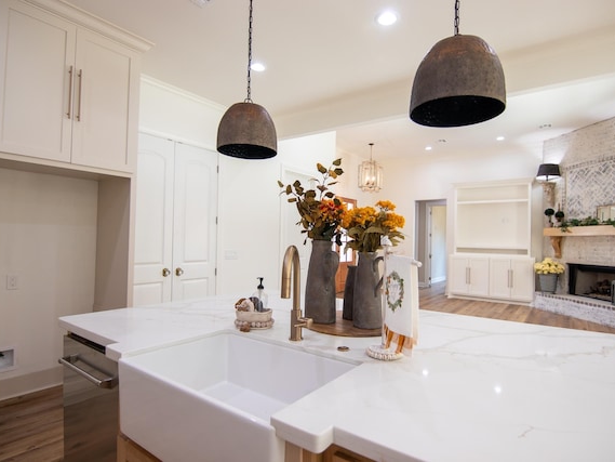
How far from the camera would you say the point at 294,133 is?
4387 mm

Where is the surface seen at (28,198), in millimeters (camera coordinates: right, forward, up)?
(-2159, 2799, 251)

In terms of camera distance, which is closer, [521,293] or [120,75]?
[120,75]

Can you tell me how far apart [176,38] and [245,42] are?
21.1 inches

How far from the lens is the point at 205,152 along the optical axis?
3970 mm

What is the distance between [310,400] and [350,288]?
810 millimetres

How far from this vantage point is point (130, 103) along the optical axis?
2775 millimetres

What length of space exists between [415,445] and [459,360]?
0.57 m

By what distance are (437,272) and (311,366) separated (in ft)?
30.2

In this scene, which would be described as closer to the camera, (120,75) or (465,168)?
(120,75)

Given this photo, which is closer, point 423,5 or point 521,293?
point 423,5

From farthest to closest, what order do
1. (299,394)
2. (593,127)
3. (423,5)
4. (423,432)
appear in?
(593,127), (423,5), (299,394), (423,432)

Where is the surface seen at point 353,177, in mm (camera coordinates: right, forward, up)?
(1047, 7801, 1180)

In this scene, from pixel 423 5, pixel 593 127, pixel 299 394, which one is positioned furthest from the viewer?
pixel 593 127

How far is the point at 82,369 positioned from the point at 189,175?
2.64 meters

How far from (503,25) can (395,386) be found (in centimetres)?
271

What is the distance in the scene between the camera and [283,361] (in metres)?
1.31

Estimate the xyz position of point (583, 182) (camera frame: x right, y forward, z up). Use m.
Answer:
(4.61, 5.72, 0.81)

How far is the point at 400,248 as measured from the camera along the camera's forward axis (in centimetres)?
818

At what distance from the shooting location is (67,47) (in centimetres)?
244

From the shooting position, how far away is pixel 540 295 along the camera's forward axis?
242 inches

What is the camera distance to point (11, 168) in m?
2.64

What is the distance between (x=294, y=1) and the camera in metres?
2.32
